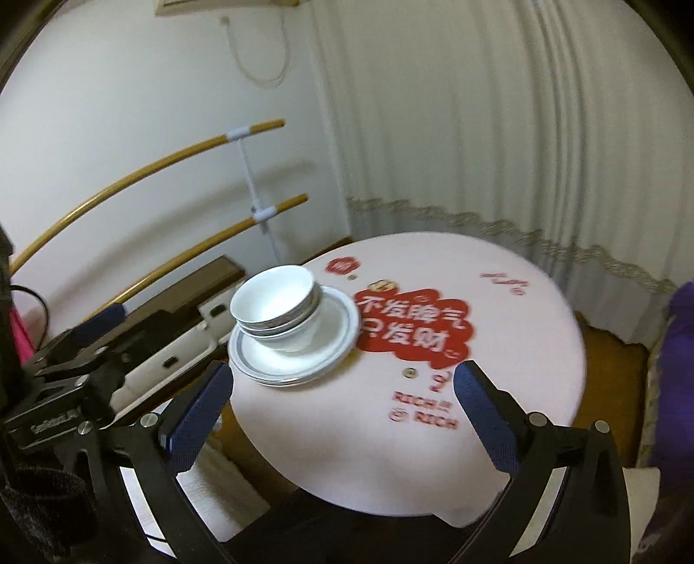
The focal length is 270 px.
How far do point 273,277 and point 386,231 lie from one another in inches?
53.12

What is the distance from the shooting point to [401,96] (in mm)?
1024

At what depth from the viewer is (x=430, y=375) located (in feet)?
0.94

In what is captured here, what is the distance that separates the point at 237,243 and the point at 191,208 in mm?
350

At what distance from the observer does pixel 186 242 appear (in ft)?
3.95

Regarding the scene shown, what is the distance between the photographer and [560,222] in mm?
761

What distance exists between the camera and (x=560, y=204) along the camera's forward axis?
28.71 inches

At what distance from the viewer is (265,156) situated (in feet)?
4.42

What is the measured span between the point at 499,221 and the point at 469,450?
1.13 m

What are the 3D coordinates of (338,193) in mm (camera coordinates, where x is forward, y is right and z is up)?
(1772, -21, 634)

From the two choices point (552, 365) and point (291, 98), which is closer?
point (552, 365)

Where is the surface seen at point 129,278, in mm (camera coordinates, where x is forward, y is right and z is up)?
(1040, -1071, 32)

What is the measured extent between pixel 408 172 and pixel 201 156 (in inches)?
42.02

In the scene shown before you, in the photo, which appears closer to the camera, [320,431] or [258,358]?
[320,431]

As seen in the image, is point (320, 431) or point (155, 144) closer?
point (320, 431)

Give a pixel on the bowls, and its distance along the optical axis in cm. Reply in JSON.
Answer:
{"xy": [273, 300], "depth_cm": 32.7}

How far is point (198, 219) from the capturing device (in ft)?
3.97

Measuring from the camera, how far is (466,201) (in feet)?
3.65
